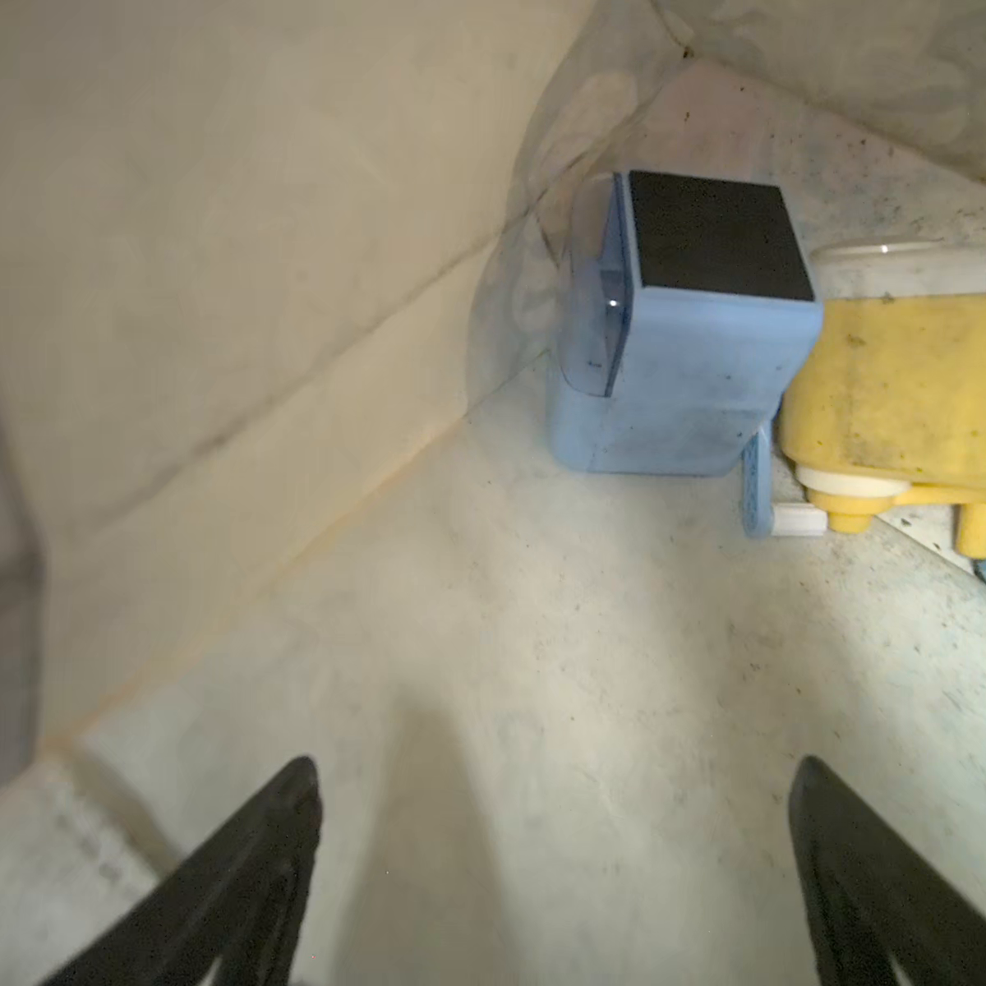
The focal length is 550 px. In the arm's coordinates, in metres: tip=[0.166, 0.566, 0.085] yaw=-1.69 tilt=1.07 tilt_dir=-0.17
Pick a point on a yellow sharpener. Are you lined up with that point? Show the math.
Yellow sharpener: pixel (969, 391)
Spot straight below the gripper: (529, 829)
Gap right in the image ≈ 0.122 m
Gap up in the image ≈ 0.100 m
Image right, in the arm's axes = (cos(yaw), sin(yaw)) = (cos(-1.69), sin(-1.69)) = (-0.119, -0.993)
Image up, in the arm's axes = (-sin(yaw), cos(yaw)) = (0.993, -0.119)
Move = gap right × image right + gap up × image up = 0.122 × (-0.119, -0.993) + 0.100 × (0.993, -0.119) = (0.085, -0.133) m
Goal = tip + move = (0.166, 0.566) + (0.085, -0.133) = (0.251, 0.433) m
Distance to move = √(0.085² + (-0.133)²) = 0.158 m
Lined up (within 0.02 m)? 0.158 ≥ 0.02, so no
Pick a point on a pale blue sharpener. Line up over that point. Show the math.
Pale blue sharpener: pixel (679, 342)
Spot straight below the gripper: (529, 829)
Gap right in the image ≈ 0.032 m
Gap up in the image ≈ 0.096 m
Image right, in the arm's axes = (cos(yaw), sin(yaw)) = (cos(-1.69), sin(-1.69)) = (-0.119, -0.993)
Image up, in the arm's axes = (-sin(yaw), cos(yaw)) = (0.993, -0.119)
Move = gap right × image right + gap up × image up = 0.032 × (-0.119, -0.993) + 0.096 × (0.993, -0.119) = (0.092, -0.043) m
Goal = tip + move = (0.166, 0.566) + (0.092, -0.043) = (0.258, 0.523) m
Distance to move = √(0.092² + (-0.043)²) = 0.102 m
Lined up to begin with (within 0.02 m)? 0.102 ≥ 0.02, so no
